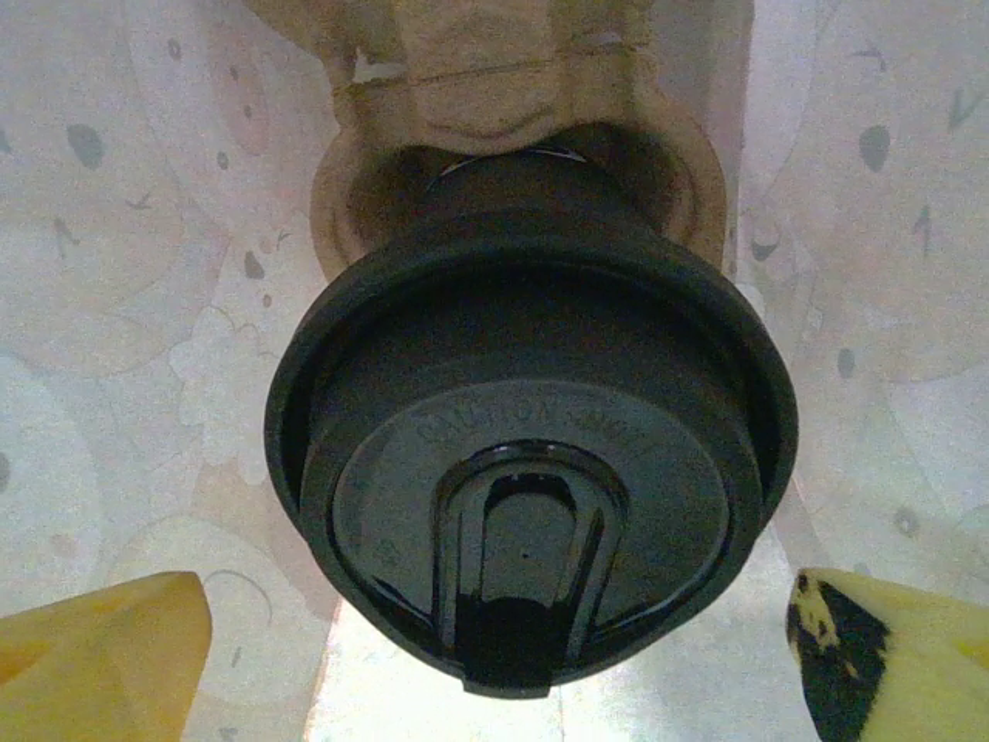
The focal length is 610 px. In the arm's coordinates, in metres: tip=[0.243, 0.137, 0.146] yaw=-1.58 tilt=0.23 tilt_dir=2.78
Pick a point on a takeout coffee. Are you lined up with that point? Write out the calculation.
Takeout coffee: at (529, 464)
Where the gripper would land: (500, 562)
Offset right in the image ≈ 0.005 m
Offset up in the image ≈ 0.021 m
Image right, in the arm's axes = (cos(yaw), sin(yaw)) = (cos(-1.58), sin(-1.58)) = (-0.009, -1.000)
Image up, in the arm's axes = (-sin(yaw), cos(yaw)) = (1.000, -0.009)
Move = offset right × image right + offset up × image up = 0.005 × (-0.009, -1.000) + 0.021 × (1.000, -0.009) = (0.021, -0.005) m
New position = tip + move = (0.243, 0.137) + (0.021, -0.005) = (0.264, 0.132) m
Distance to move = √(0.021² + (-0.005)²) = 0.022 m
Lined up (within 0.02 m)? 0.022 ≥ 0.02, so no
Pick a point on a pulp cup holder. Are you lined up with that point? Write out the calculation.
Pulp cup holder: at (510, 108)
Where the gripper would land: (500, 562)
Offset right in the image ≈ -0.002 m
Offset up in the image ≈ 0.047 m
Image right, in the arm's axes = (cos(yaw), sin(yaw)) = (cos(-1.58), sin(-1.58)) = (-0.009, -1.000)
Image up, in the arm's axes = (-sin(yaw), cos(yaw)) = (1.000, -0.009)
Move = offset right × image right + offset up × image up = -0.002 × (-0.009, -1.000) + 0.047 × (1.000, -0.009) = (0.047, 0.002) m
New position = tip + move = (0.243, 0.137) + (0.047, 0.002) = (0.290, 0.139) m
Distance to move = √(0.047² + 0.002²) = 0.047 m
Lined up (within 0.02 m)? 0.047 ≥ 0.02, so no
